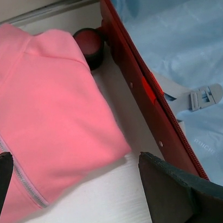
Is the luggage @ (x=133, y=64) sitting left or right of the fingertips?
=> Right, judging by the image.
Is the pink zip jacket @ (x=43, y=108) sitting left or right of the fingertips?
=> Left, judging by the image.
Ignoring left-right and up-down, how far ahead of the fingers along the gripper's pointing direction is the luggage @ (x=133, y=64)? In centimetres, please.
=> The luggage @ (x=133, y=64) is 15.0 cm ahead.
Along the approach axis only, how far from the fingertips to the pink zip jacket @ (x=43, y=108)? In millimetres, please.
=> About 137 mm.
